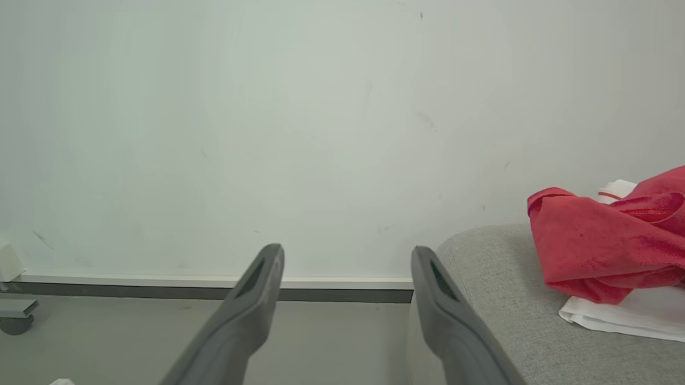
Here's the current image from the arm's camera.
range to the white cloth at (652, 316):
230 millimeters.
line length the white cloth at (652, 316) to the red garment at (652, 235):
82 millimeters.
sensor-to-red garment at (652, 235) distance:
203 millimeters.
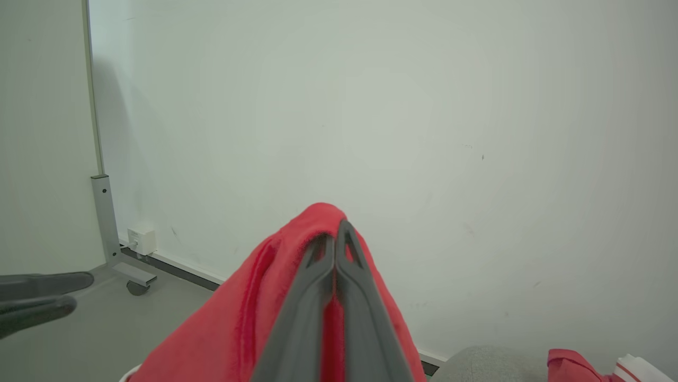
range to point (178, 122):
769 millimeters.
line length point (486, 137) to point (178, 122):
827 millimeters.
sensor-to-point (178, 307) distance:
826 millimeters.
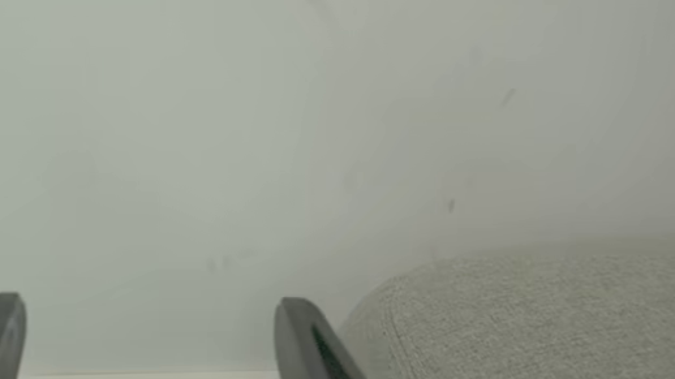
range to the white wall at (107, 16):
484 millimeters.
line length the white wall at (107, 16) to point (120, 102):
67 millimeters.
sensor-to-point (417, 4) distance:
533 millimeters.
